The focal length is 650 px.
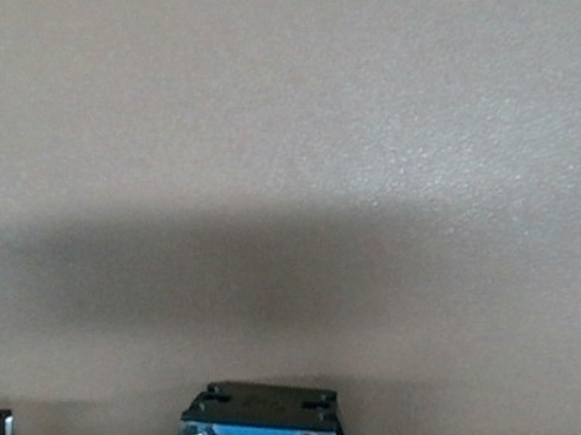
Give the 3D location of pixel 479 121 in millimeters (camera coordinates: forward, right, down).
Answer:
(163, 47, -24)

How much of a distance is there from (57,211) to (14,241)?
0.014 m

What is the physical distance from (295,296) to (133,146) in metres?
0.057

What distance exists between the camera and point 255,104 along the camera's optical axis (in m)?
0.166

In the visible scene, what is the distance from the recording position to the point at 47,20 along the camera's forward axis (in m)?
0.170

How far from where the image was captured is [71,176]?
0.170 m

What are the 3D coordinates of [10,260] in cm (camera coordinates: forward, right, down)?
(17.1, -7.3, 1.1)

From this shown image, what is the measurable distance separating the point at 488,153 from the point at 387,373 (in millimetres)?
62

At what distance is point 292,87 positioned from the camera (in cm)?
16.6

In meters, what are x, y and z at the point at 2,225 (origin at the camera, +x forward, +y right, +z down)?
(0.171, -0.075, 0.002)

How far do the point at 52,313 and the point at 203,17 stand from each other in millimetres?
86

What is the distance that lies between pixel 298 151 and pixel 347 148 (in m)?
0.012

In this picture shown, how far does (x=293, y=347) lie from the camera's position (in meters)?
0.166

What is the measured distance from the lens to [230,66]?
167mm

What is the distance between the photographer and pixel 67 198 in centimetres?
17.0

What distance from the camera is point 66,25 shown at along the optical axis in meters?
0.170

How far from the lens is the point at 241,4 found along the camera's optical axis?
0.167 meters

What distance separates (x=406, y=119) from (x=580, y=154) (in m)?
0.044
